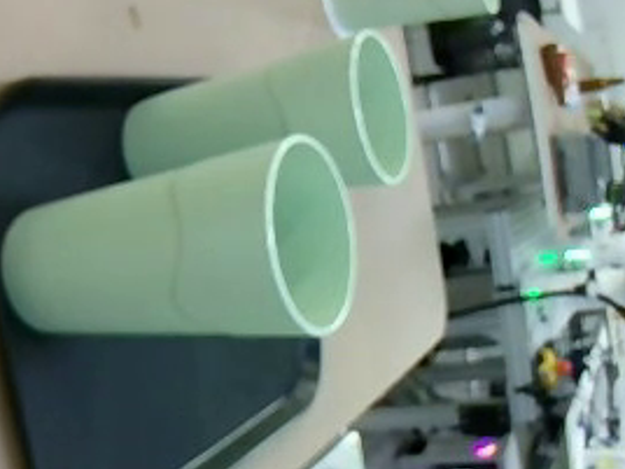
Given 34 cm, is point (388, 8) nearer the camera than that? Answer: nope
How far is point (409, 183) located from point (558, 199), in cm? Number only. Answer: 111
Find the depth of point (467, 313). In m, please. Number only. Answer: 2.13
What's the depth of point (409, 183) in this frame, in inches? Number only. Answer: 39
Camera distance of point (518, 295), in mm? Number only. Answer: 2057
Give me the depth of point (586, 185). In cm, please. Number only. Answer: 213
